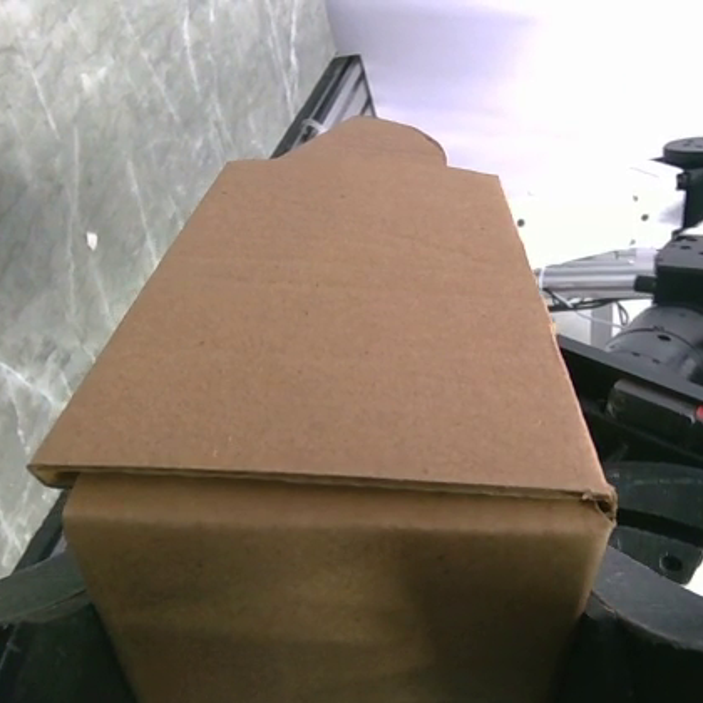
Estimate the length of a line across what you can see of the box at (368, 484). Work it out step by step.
True span ~ 5.7 cm
Opposite edges: (89, 586), (578, 408)
Span in the image = sqrt((578 - 89)**2 + (586 - 408)**2) = 520 px
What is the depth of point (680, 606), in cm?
7.6
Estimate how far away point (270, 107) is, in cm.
52.7
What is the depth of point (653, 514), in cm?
22.5
